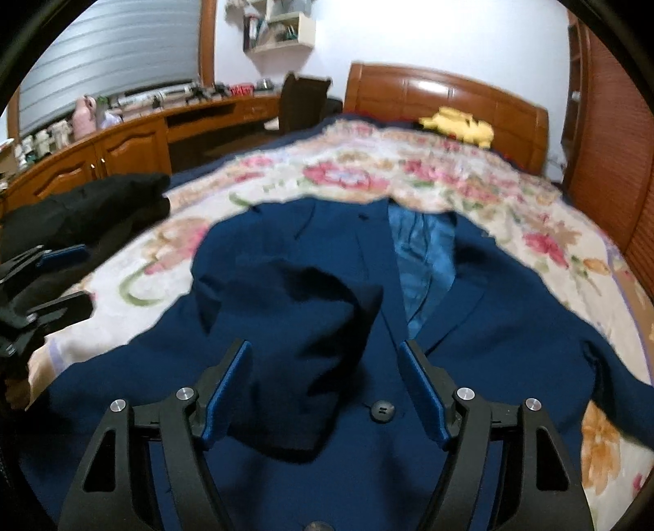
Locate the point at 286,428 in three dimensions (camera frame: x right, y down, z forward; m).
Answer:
(-0.023, 0.094, 0.131)

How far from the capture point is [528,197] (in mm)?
673

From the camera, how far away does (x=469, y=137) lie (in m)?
1.056

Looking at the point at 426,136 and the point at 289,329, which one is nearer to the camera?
the point at 289,329

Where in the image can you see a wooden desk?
(123, 139)

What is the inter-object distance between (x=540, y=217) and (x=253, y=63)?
2148 mm

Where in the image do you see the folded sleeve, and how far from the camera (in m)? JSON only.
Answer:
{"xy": [303, 327], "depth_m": 0.147}

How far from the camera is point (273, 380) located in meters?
0.134

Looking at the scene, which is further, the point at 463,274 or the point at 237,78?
the point at 237,78

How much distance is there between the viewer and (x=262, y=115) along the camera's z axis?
55.89 inches

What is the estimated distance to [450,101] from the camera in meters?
1.123

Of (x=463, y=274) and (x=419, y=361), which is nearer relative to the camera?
(x=419, y=361)

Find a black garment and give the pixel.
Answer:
[81, 204]

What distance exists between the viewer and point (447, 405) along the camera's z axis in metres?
0.066

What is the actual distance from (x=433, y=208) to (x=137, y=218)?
1.932ft

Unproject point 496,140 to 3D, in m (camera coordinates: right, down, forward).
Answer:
(1.005, -0.766, 1.106)

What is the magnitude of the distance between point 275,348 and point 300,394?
0.031 m

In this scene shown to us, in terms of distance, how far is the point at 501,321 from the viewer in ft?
0.723

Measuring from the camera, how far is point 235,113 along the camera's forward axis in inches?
48.48

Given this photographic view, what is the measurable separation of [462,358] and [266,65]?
7.139 feet
